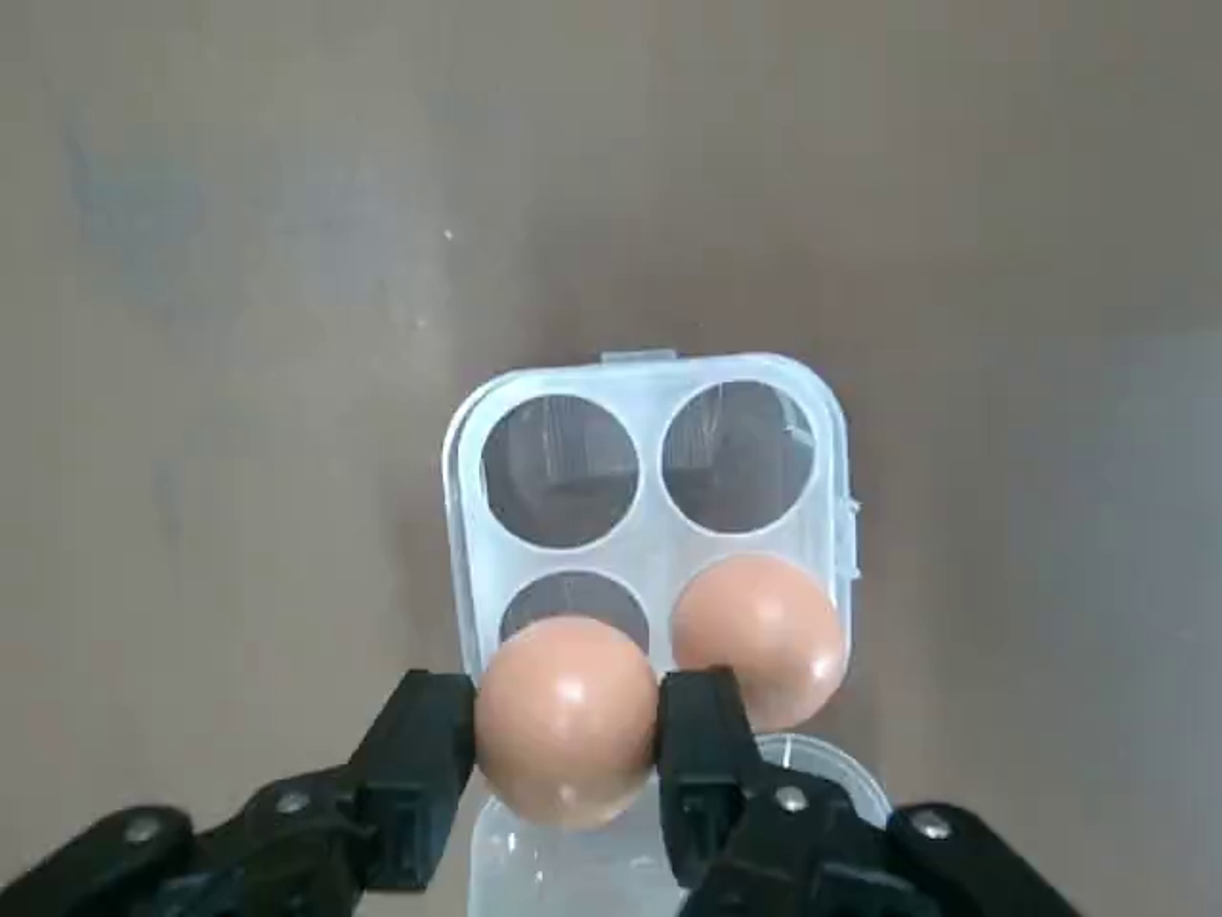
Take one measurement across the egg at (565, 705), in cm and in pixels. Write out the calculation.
Real size ≈ 3.4 cm
Opposite edges: (555, 824), (574, 618)
Apparent size = sqrt((574 - 555)^2 + (824 - 618)^2) = 207 px
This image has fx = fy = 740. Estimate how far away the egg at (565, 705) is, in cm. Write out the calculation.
Distance = focal length * real size / apparent size = 740 * 3.4 / 207 = 12.2 cm
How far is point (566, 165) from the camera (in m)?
0.20
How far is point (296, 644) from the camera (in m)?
0.22
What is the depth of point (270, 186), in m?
0.20
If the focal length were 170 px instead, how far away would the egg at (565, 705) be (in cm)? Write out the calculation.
Distance = focal length * real size / apparent size = 170 * 3.4 / 207 = 2.8 cm
